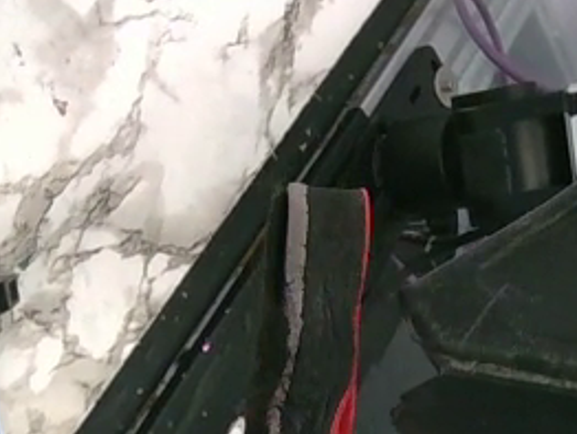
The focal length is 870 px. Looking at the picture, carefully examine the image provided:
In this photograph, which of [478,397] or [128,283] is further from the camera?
[128,283]

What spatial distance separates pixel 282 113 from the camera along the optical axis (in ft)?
1.77

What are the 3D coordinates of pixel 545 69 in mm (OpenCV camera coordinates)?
(230, -130, 788)

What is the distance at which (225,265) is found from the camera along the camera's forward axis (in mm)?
500

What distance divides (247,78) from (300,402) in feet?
1.30

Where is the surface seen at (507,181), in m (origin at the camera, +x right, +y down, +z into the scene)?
(0.127, -0.020, 0.501)

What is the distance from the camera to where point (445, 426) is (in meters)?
0.18

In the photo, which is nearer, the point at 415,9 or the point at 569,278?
the point at 569,278

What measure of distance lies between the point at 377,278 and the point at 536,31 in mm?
320

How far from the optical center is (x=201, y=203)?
488 millimetres

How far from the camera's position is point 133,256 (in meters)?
0.45

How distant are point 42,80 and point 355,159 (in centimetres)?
22.3

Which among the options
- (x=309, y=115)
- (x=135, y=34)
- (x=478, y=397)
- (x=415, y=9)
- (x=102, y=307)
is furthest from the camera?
(x=415, y=9)

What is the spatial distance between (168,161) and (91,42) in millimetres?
71

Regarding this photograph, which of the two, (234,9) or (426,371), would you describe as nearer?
(234,9)

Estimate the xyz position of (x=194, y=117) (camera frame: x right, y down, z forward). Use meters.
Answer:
(-0.051, -0.053, 0.489)

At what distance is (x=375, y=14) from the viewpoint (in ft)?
2.02

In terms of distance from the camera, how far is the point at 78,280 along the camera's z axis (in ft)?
1.40

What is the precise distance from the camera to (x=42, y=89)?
422 mm

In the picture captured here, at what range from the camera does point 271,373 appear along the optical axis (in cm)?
14.6

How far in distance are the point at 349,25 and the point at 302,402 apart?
478 millimetres

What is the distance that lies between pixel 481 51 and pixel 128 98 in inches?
13.85

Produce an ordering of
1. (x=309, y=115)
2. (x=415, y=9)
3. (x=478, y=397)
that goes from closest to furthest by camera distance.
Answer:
(x=478, y=397)
(x=309, y=115)
(x=415, y=9)
